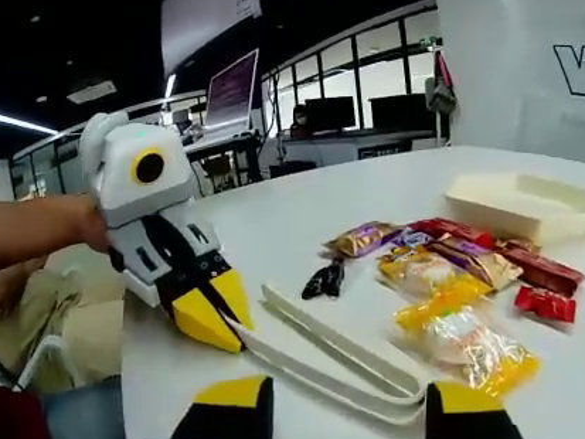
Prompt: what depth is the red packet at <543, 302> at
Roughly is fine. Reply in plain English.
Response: The distance from the camera to the red packet at <543, 302> comes out to 13 centimeters.

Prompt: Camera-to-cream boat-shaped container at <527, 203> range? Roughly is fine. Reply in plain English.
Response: Relative to the camera, the cream boat-shaped container at <527, 203> sits at a depth of 31 centimeters.

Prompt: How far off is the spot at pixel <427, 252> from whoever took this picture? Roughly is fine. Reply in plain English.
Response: Judging by eye, the spot at pixel <427, 252> is 22 centimeters from the camera.

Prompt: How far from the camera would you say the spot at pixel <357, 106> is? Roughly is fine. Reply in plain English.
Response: The distance between the lens and the spot at pixel <357, 106> is 414 centimeters.

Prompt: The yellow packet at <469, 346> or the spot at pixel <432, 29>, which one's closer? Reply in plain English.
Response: Of the two, the spot at pixel <432, 29> and the yellow packet at <469, 346>, the one nearest the camera is the yellow packet at <469, 346>.

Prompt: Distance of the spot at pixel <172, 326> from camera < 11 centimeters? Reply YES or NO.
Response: NO.

